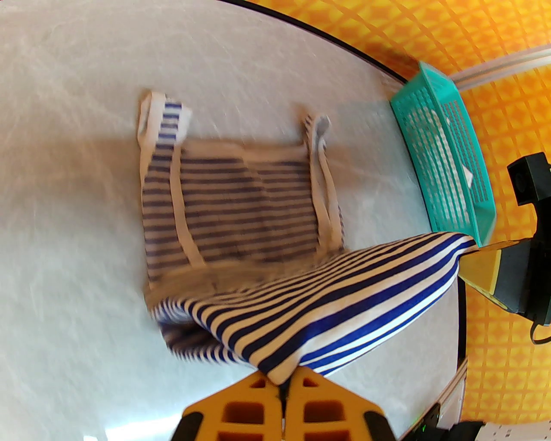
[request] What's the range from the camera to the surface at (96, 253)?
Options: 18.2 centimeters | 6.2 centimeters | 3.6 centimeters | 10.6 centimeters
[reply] 18.2 centimeters
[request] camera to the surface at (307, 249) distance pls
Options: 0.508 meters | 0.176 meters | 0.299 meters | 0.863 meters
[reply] 0.299 meters
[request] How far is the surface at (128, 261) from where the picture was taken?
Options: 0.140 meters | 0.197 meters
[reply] 0.197 meters
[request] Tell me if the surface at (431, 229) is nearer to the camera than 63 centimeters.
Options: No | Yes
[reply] Yes
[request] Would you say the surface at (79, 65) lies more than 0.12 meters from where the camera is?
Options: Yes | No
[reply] Yes
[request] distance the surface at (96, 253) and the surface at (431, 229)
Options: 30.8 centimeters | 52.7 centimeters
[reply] 52.7 centimeters
